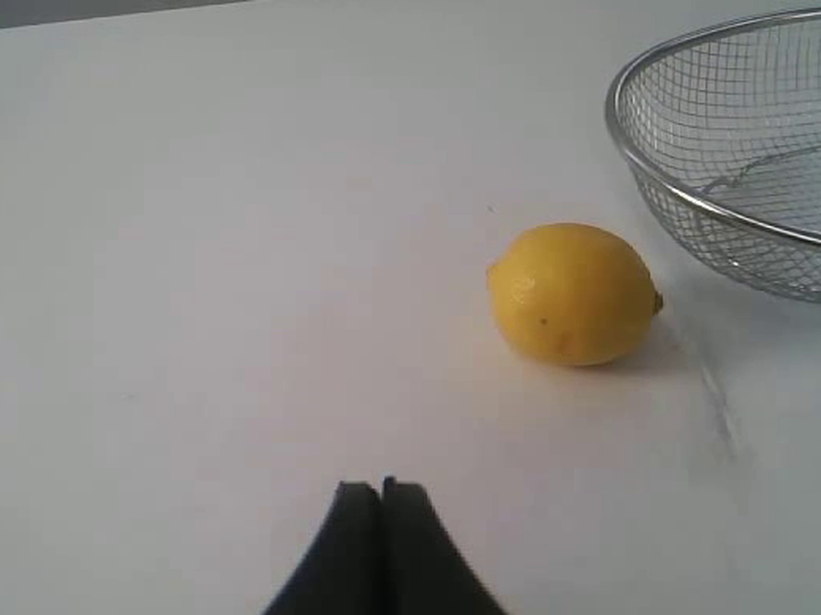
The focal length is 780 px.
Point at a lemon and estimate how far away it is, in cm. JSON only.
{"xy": [571, 293], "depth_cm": 27.9}
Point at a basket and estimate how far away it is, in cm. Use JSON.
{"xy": [690, 215], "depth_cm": 30.4}
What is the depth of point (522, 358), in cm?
32.0
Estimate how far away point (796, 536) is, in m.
0.252
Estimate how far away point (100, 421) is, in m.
0.305
